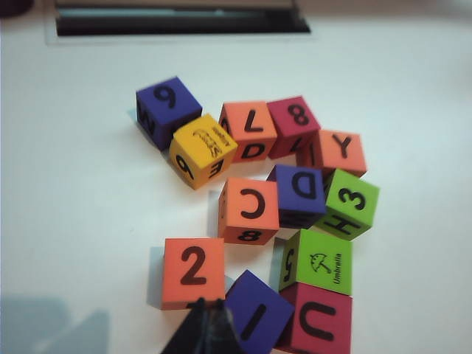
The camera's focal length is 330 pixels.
<question>Scanning the photo from right to left, which object comes up first: the lime green block at (317,259) or the orange block at (194,261)? Format: JSON</question>
<answer>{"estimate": "the lime green block"}</answer>
<question>Trimming a strip off just one side edge, which side, right or left, would you crop to cut out the orange block at (194,261) but keep the lime green block at (317,259)? Format: JSON</question>
<answer>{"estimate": "left"}</answer>
<question>Would a leftward sideways sweep of the gripper, in the camera's view, be the direction that could clip the orange cube at (332,150)? Format: JSON</question>
<answer>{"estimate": "no"}</answer>
<question>Nudging the orange cube at (332,150) so it sits nearer the image's vertical centre line means moving it which way, left or right? Format: JSON</question>
<answer>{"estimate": "left"}</answer>
<question>Which has less clearance from the photo's top edge, the orange cube at (332,150) or the orange block at (194,261)? Format: JSON</question>
<answer>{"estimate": "the orange cube"}</answer>
